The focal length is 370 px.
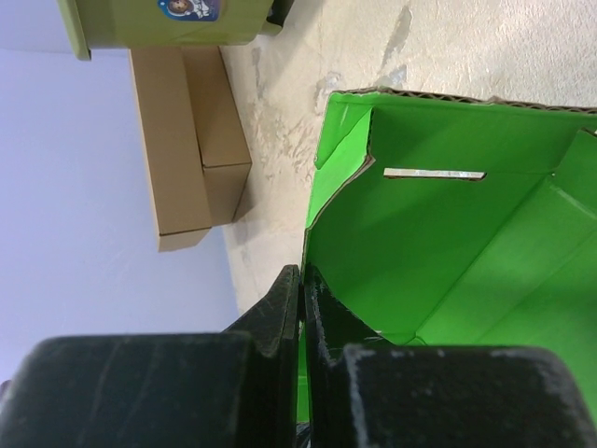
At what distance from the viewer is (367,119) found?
0.099 meters

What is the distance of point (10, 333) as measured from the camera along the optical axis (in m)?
0.579

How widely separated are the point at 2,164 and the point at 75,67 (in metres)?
0.219

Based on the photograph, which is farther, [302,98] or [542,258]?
[302,98]

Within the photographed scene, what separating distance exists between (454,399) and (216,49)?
0.587 m

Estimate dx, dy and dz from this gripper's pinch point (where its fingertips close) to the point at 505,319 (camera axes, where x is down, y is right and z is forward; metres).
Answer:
(0.020, 0.086, 0.005)

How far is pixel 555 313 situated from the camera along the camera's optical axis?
5.33 inches

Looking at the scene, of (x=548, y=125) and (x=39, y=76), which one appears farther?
(x=39, y=76)

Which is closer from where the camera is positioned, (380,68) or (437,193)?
(437,193)

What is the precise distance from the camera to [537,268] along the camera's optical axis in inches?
5.49

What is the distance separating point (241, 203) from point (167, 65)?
0.670 feet

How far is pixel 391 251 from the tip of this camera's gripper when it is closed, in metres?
0.039

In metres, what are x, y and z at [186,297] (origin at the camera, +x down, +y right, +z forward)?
(0.126, -0.224, 0.685)

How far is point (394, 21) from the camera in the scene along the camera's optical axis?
19.9 centimetres

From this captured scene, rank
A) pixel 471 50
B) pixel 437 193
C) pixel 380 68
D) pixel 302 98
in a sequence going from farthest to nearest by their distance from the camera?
1. pixel 302 98
2. pixel 380 68
3. pixel 471 50
4. pixel 437 193

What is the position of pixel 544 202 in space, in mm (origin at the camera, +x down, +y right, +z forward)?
(-10, 88, 134)

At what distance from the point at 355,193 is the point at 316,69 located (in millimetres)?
192

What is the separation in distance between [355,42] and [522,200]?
0.151 meters

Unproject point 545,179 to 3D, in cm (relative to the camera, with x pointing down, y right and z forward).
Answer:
(-1.8, 8.7, 13.2)

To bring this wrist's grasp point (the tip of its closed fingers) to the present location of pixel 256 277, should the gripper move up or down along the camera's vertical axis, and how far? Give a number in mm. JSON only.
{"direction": "down", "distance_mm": 52}

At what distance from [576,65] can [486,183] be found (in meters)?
0.048

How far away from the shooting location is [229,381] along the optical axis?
32 millimetres

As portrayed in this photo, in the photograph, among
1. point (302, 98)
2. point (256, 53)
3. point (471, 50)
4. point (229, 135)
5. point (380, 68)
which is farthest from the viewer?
point (229, 135)

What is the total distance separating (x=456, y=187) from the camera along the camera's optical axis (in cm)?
13.3

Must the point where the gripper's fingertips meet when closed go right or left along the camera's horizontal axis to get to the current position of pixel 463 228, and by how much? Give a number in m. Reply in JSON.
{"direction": "right", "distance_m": 0.066}

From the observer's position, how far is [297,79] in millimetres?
318

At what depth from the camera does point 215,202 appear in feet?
1.715
